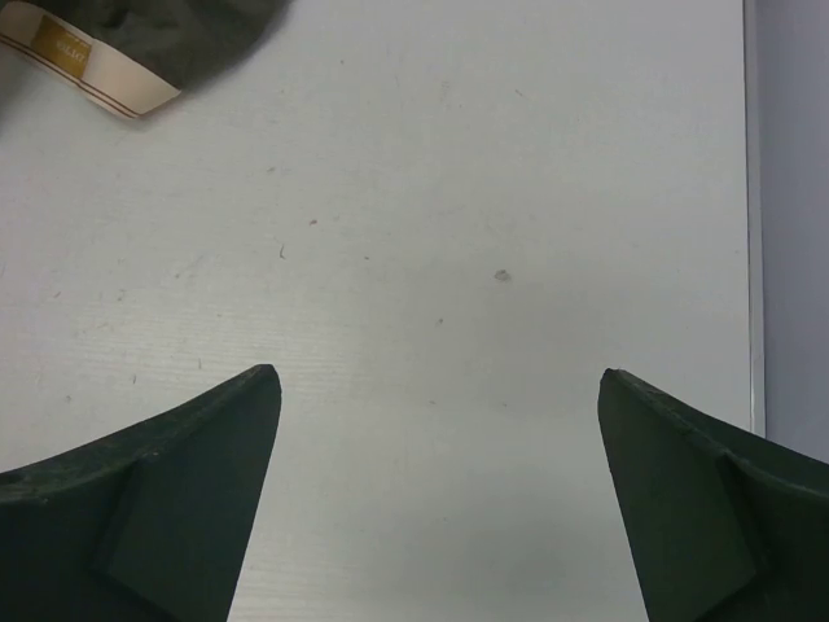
Approach-axis distance from fingertips to the small tan label, please. Roughly is fine.

29 cm

How far to the left or right of where the gripper is pointing is the small tan label? Roughly is fine.

25 cm to the left

